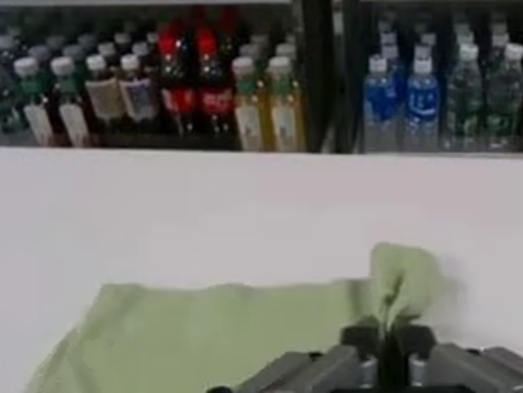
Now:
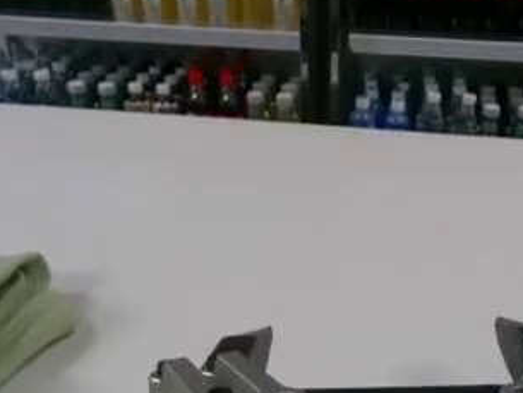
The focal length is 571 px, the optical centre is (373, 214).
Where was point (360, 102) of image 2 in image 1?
[375, 63]
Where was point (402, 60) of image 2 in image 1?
[425, 5]
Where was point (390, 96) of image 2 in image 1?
[412, 54]
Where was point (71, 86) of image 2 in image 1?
[19, 66]
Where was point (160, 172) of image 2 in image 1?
out of view
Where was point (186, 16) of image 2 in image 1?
out of view
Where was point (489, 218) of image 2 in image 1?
out of view
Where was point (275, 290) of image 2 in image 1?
out of view
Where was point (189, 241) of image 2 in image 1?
out of view
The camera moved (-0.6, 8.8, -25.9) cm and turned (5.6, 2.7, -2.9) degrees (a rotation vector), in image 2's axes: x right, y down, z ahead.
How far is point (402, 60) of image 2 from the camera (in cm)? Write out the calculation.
In image 1: (425, 5)
Lens distortion: small
With the camera's turn undone = (425, 5) rotated by (-5.6, -2.7, 2.9) degrees = (406, 69)
Parallax in y = 69 − 60 = 9 px, too small to triangulate
Depth ≈ 147.5 cm
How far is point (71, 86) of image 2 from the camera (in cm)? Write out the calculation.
In image 1: (19, 66)
Lens distortion: small
With the camera's turn undone = (19, 66) rotated by (-5.6, -2.7, 2.9) degrees = (-4, 102)
Parallax in x = -4 − 71 = -75 px
Pixels from centre = -4 − 373 = -377 px
Depth = (focal length × move right − pixels from centre × move ahead) / parallax = (571 × (-0.6) − (-377) × (-25.9)) / (-75) = (-342.6 − 9764.3) / (-75) = -10106.9 / (-75) = 134.8 cm
